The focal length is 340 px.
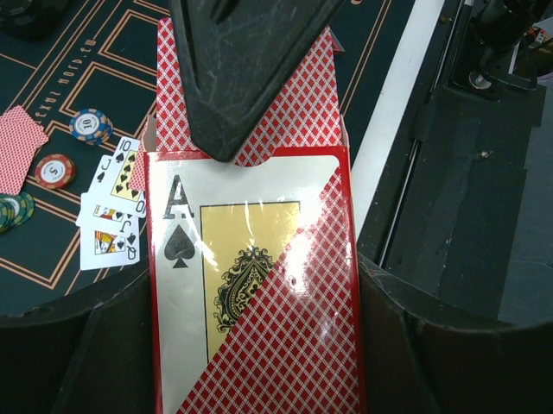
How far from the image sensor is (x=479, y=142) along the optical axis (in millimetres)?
422

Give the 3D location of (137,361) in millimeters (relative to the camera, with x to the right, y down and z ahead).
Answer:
(-29, 31, 70)

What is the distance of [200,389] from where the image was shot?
0.097m

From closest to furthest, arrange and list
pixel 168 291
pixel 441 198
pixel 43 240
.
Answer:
pixel 168 291 → pixel 43 240 → pixel 441 198

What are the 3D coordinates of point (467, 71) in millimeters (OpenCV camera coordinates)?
(253, -183, 440)

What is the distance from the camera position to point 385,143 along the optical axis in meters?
0.417

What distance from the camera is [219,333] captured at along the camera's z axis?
9.9 cm

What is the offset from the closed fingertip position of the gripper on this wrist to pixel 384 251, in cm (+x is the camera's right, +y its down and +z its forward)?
(12.9, 2.9, 23.5)

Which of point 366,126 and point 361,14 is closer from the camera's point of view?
point 366,126

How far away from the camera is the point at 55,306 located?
76 mm

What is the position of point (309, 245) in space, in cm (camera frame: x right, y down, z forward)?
(1.1, 1.1, 10.5)

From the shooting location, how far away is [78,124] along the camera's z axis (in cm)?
38.6

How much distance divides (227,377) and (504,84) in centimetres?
51.1

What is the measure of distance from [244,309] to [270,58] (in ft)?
0.230

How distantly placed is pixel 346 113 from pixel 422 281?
21.9 centimetres

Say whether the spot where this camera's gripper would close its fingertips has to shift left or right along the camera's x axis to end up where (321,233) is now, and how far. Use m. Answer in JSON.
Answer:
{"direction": "right", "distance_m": 0.020}

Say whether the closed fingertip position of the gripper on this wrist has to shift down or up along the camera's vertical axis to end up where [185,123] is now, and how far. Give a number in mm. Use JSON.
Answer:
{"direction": "up", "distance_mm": 45}

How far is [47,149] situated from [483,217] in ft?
1.696

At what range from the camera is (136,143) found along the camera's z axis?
0.400 metres

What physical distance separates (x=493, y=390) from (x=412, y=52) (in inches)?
20.06

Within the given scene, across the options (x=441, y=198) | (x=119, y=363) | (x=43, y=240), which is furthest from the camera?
(x=441, y=198)

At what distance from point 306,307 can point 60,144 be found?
407 millimetres

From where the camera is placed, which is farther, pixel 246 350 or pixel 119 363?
pixel 246 350

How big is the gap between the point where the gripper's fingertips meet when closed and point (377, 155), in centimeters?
30.5

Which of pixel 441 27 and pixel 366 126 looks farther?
pixel 441 27

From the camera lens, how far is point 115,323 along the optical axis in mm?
63

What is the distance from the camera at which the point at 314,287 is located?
0.103 m
